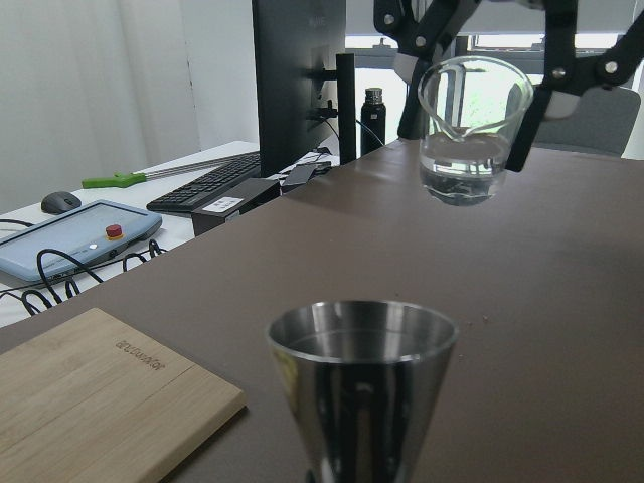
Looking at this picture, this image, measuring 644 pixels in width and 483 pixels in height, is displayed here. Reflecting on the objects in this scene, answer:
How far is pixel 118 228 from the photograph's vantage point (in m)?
0.904

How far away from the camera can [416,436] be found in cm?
10.0

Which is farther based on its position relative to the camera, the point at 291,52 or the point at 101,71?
the point at 101,71

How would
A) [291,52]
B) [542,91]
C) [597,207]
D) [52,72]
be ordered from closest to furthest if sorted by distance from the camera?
1. [542,91]
2. [597,207]
3. [291,52]
4. [52,72]

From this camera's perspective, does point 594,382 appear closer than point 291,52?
Yes

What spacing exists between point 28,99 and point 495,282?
8.041 ft

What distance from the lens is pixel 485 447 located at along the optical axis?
36.9 centimetres

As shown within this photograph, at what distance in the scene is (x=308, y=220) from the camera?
0.783m

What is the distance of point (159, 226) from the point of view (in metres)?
0.985

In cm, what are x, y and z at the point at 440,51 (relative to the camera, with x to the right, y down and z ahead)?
(5.9, -9.7, 23.6)

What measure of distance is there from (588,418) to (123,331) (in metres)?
0.447

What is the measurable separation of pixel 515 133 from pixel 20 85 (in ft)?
8.588

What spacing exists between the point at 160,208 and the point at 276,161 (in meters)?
0.335

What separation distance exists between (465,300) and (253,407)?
0.283 meters

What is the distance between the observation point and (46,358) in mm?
455

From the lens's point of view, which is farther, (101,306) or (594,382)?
(101,306)

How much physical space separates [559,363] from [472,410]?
115 mm

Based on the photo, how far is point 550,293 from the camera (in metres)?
0.565

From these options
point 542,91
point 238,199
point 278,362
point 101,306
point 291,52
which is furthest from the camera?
point 238,199

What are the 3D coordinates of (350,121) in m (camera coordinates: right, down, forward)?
(0.063, -0.277, 1.052)

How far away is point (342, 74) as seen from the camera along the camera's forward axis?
1.013 m

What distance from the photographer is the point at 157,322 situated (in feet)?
1.751

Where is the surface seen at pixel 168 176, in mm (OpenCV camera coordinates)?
(-439, -193, 1331)
